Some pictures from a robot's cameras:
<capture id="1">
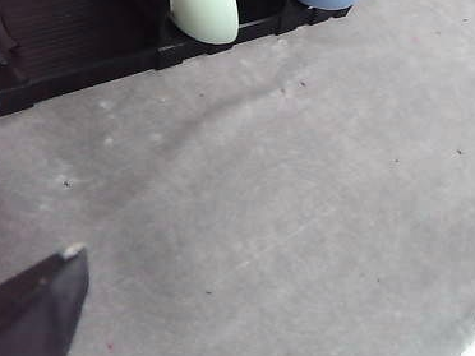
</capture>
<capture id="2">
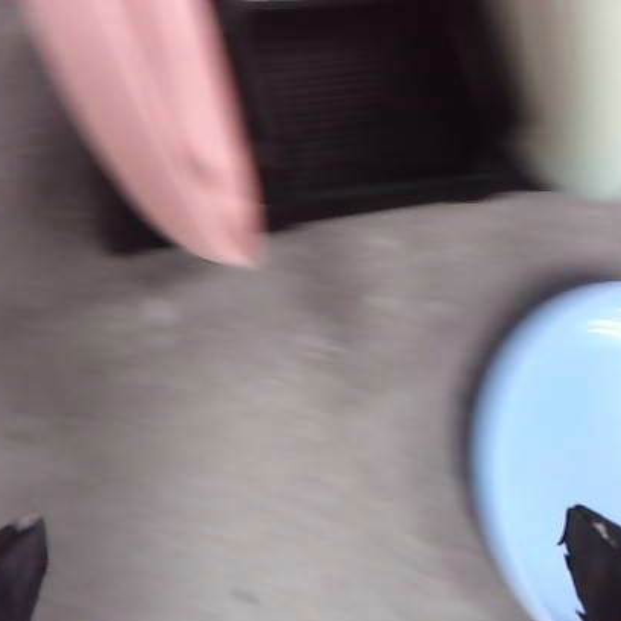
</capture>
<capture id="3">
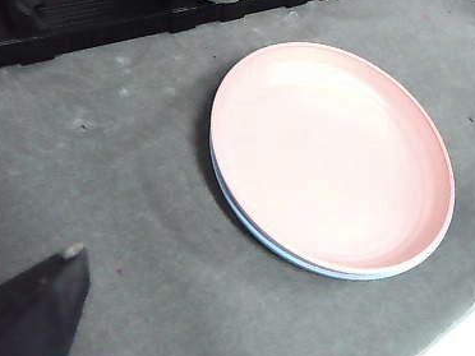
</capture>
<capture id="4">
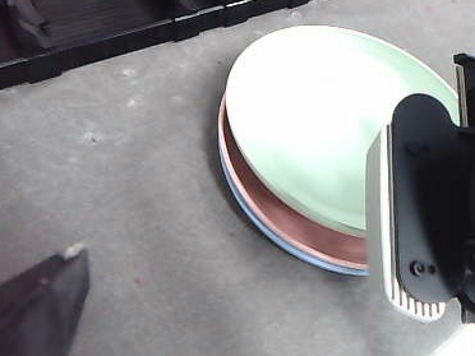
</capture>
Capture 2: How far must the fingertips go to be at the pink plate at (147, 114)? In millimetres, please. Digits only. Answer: 129
